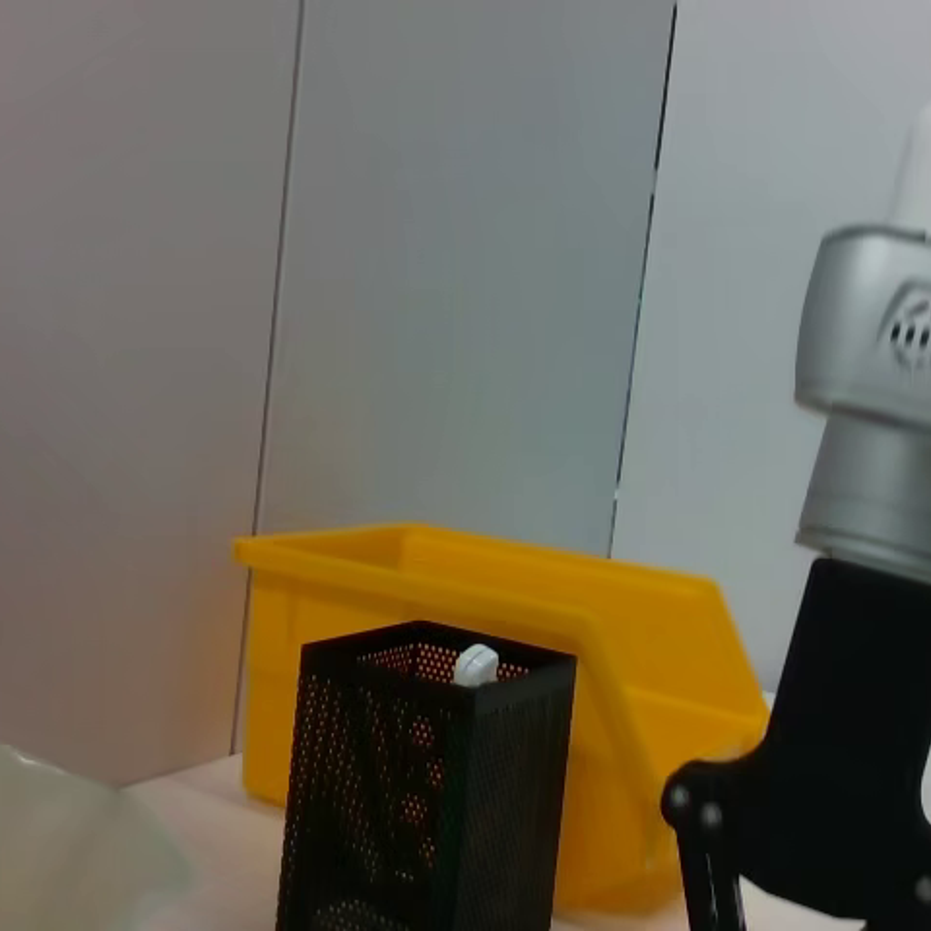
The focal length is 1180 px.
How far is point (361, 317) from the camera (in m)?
0.65
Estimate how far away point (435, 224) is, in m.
0.70
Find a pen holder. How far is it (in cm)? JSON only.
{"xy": [421, 796], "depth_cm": 37.6}
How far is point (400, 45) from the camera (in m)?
0.65
